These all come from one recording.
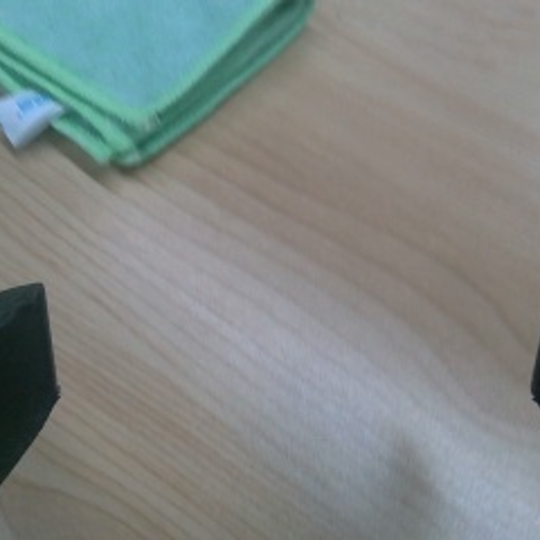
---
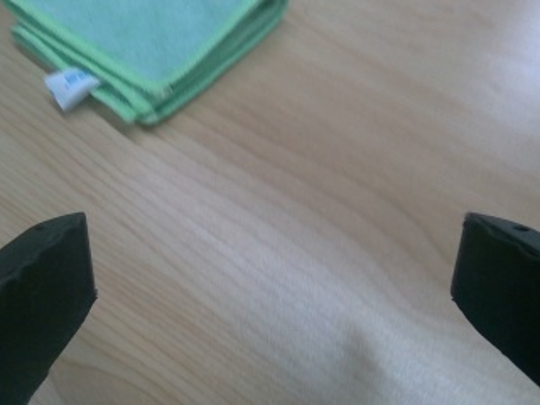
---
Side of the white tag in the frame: left.
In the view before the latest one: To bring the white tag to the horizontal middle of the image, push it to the right.
